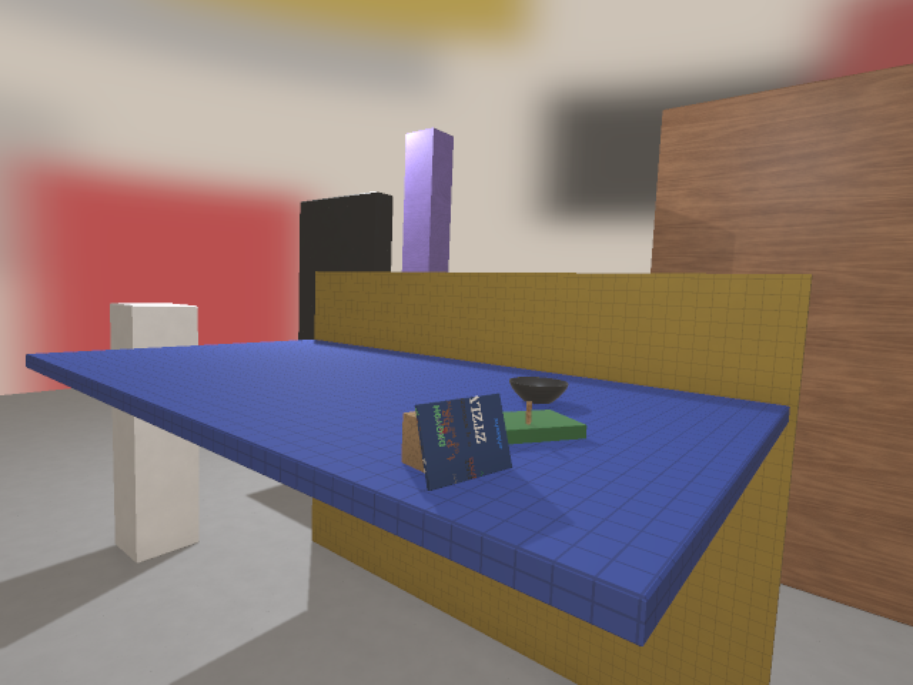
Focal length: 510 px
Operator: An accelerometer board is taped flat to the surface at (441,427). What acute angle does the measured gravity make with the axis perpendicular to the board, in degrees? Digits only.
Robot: 72
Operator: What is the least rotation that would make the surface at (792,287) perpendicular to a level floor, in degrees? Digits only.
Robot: 0
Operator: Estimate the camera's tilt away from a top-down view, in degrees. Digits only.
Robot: 85
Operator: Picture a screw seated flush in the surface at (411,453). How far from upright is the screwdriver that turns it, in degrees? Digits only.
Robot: 90
